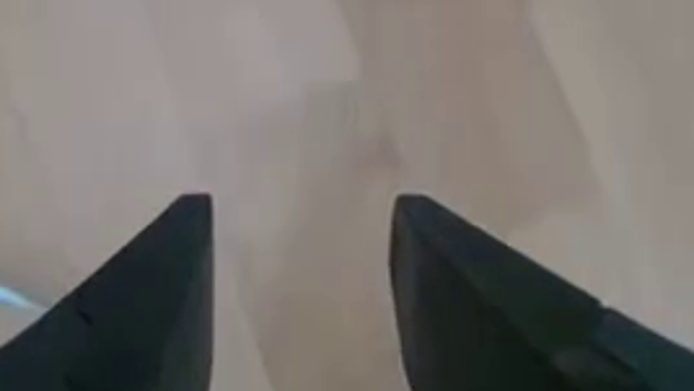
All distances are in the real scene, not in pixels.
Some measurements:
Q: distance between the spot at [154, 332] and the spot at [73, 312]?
0.3 in
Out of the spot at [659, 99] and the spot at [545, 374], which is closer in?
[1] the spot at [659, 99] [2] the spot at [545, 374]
[2] the spot at [545, 374]
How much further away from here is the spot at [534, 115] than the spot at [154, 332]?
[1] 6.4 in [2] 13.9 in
[1] 6.4 in
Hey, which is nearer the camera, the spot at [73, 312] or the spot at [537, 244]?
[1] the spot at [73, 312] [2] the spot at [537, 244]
[1] the spot at [73, 312]
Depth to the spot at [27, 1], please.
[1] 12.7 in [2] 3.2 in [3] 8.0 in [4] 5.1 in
[3] 8.0 in
